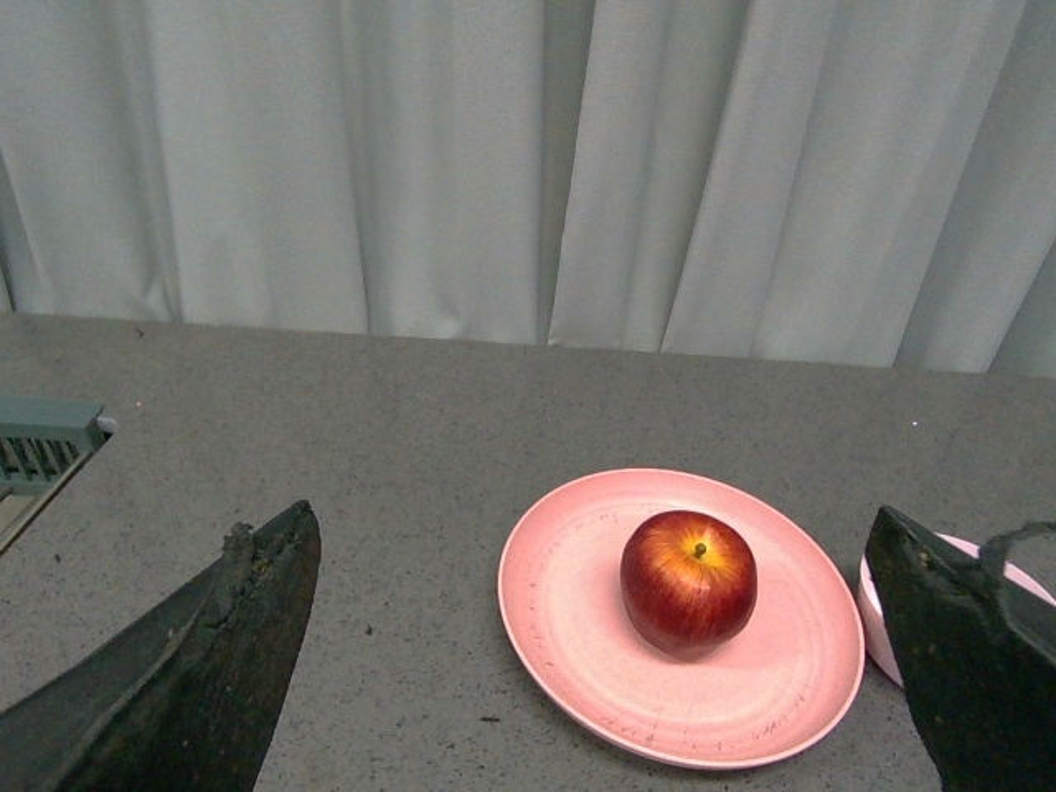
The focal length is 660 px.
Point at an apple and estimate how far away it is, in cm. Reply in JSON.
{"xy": [687, 568], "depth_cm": 37.0}
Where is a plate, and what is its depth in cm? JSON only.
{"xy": [776, 688], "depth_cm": 38.8}
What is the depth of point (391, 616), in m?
0.421
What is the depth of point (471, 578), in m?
0.451
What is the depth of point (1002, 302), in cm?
69.5
